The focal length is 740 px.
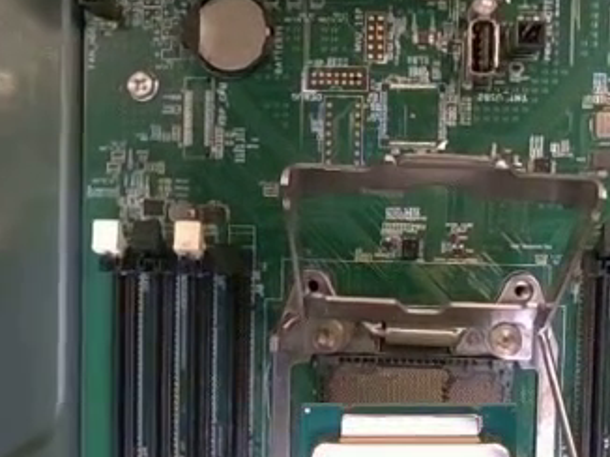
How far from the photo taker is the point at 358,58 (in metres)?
0.199

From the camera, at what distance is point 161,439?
0.199 meters

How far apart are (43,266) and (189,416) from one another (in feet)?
0.179

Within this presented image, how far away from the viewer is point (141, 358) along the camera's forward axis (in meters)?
0.201

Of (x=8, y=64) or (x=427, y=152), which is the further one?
(x=427, y=152)

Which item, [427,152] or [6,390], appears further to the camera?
[427,152]

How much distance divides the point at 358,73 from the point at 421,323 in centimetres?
6.8

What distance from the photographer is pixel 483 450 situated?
13.5cm

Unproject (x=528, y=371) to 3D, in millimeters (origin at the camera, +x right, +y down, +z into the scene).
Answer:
(59, 38, 190)

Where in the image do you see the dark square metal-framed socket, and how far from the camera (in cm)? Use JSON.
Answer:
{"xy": [401, 339], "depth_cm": 19.2}

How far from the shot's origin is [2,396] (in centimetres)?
17.0

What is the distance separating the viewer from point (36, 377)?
0.186 meters

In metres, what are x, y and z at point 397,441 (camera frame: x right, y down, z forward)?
(0.018, 0.041, 0.140)

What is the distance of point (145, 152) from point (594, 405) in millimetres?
139

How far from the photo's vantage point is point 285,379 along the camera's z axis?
197 millimetres

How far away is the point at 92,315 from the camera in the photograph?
0.665 ft

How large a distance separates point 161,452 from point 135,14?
11.9 cm
